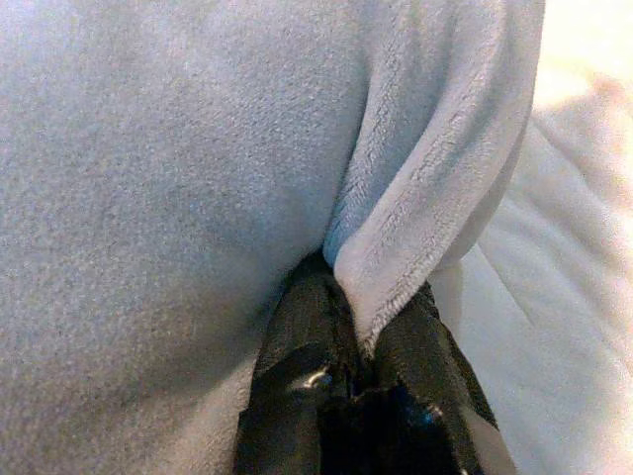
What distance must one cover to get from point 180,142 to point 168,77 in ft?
0.040

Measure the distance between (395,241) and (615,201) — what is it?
0.654ft

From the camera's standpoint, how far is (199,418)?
70 mm

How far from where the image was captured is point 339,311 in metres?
0.070

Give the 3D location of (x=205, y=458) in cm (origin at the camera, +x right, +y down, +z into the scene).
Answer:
(-1.8, 3.6, 6.5)

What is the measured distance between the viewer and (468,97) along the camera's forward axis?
7.7 centimetres

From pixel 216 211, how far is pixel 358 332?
0.106ft

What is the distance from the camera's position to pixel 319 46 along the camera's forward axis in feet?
0.241

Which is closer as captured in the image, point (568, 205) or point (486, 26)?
point (486, 26)

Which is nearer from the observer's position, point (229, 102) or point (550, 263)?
point (229, 102)

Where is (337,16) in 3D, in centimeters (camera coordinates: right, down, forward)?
(0.4, -4.1, 7.4)

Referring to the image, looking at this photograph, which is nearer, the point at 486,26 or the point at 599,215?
the point at 486,26

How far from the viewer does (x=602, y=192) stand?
0.711ft

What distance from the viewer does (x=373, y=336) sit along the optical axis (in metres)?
0.069

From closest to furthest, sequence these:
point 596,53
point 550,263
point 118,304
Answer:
point 118,304 → point 550,263 → point 596,53

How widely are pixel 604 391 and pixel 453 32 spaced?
0.530 ft

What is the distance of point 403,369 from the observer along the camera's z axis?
0.061m

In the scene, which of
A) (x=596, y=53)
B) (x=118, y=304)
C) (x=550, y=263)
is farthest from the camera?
(x=596, y=53)

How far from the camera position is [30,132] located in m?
0.062

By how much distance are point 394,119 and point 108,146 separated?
5.1cm

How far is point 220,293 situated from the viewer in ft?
0.233

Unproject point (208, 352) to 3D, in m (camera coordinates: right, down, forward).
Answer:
(-0.019, 0.021, 0.072)

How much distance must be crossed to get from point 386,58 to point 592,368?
16.7 centimetres
